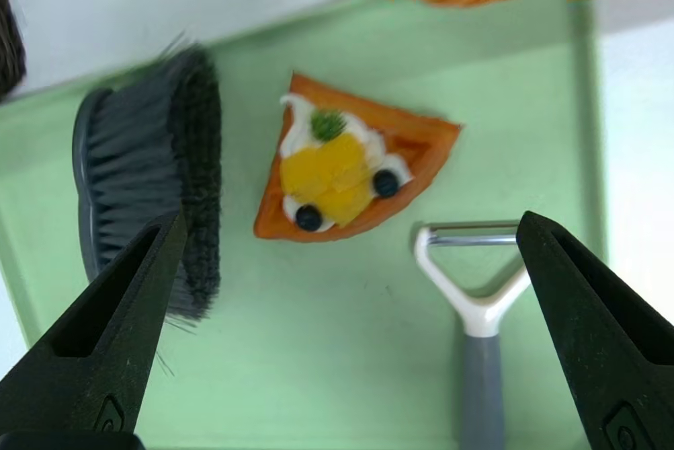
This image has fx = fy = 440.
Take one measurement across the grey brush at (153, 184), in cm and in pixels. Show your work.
True size ≈ 7.7 cm
Endpoints: (76, 183), (221, 185)
Apparent size = sqrt((221 - 76)^2 + (185 - 183)^2) = 145 px
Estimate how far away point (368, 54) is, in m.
0.225
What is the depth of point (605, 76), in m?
0.201
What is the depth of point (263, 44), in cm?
23.8
